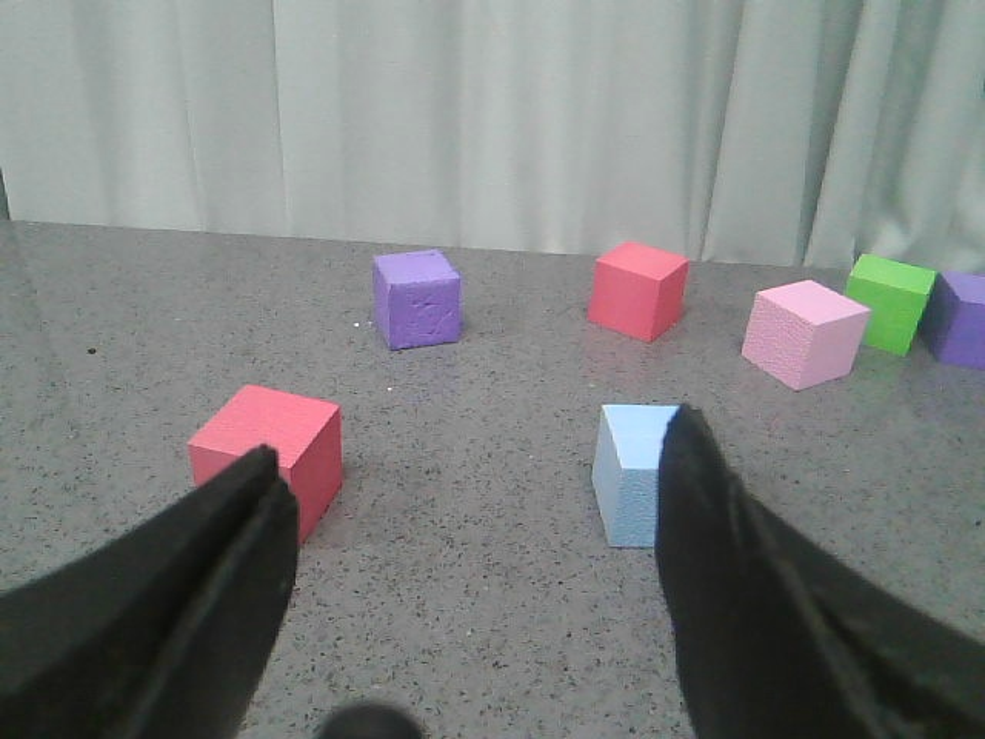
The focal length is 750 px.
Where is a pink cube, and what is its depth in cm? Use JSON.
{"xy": [296, 424], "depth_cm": 42.2}
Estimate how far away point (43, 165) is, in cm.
78.3
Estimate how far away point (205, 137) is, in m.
0.76
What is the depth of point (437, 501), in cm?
46.4
